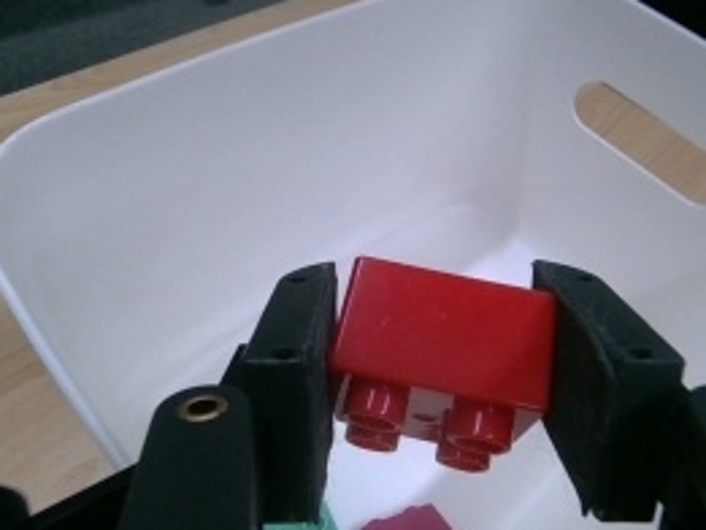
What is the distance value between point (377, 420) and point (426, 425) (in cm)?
1.7

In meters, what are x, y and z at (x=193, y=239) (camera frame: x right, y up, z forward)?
(-0.060, 0.009, 0.224)

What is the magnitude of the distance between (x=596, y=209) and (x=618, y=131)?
174 millimetres

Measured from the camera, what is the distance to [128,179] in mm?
184

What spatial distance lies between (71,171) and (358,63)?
11.4 centimetres

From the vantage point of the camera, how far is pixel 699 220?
0.264 meters

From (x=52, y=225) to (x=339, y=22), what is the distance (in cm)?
11.6

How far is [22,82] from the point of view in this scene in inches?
52.30

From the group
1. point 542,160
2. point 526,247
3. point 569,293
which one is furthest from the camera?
point 526,247

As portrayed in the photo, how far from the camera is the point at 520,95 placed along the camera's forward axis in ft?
0.978

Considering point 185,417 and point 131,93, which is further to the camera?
point 131,93

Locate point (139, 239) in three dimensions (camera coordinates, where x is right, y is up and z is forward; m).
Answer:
(-0.072, 0.009, 0.202)

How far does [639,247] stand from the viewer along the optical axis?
29.2 cm

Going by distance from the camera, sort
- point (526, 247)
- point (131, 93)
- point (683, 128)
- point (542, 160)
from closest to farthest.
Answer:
point (131, 93) → point (683, 128) → point (542, 160) → point (526, 247)

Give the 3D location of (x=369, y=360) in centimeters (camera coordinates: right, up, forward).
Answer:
(0.3, -1.5, 9.0)

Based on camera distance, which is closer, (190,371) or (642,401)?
(642,401)

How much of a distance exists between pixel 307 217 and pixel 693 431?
0.220 metres

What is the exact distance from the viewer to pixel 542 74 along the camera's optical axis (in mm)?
287

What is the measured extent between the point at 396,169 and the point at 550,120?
0.083m

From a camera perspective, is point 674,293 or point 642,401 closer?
point 642,401

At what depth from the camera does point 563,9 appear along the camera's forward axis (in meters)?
0.263

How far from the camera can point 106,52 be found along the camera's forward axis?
143.5 cm

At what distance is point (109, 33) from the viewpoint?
1481mm
